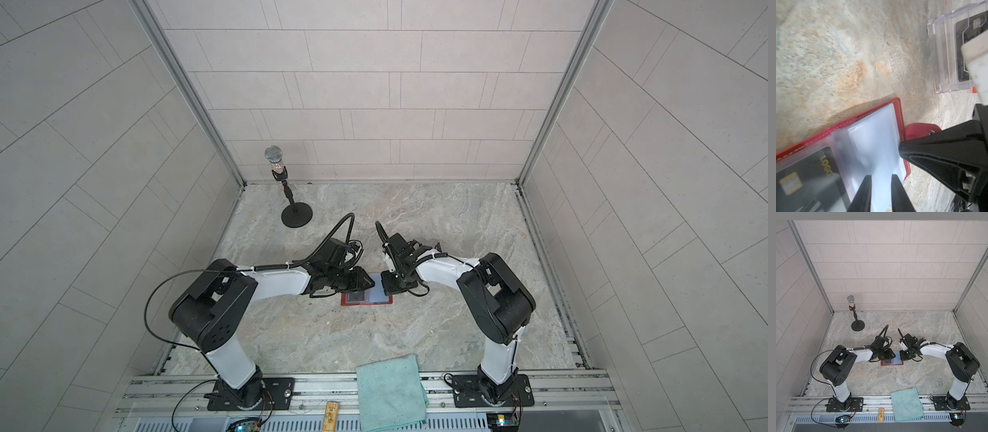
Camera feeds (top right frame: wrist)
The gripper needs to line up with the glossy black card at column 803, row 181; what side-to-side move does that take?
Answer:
5.3cm left
